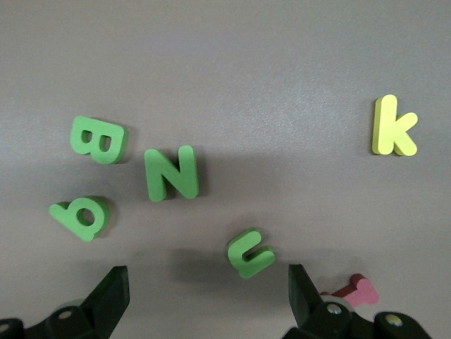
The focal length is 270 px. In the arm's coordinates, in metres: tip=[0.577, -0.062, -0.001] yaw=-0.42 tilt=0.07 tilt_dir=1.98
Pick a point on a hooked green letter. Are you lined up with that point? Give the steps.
Hooked green letter: pixel (237, 255)
Where the gripper would land: (210, 264)
Gap right in the picture ≈ 0.017 m
Gap up in the picture ≈ 0.009 m
Picture right, in the arm's axes = (cos(yaw), sin(yaw)) = (cos(-0.42), sin(-0.42)) = (0.913, -0.408)
Picture up, in the arm's axes = (-sin(yaw), cos(yaw)) = (0.408, 0.913)
Move = gap right * picture right + gap up * picture up = 0.017 * (0.913, -0.408) + 0.009 * (0.408, 0.913) = (0.019, 0.001) m
New position = tip + move = (0.577, -0.062) + (0.019, 0.001) = (0.596, -0.061) m
Distance to move = sqrt(0.019^2 + 0.001^2) = 0.019 m
Lined up (within 0.02 m)? 0.019 < 0.02, so yes
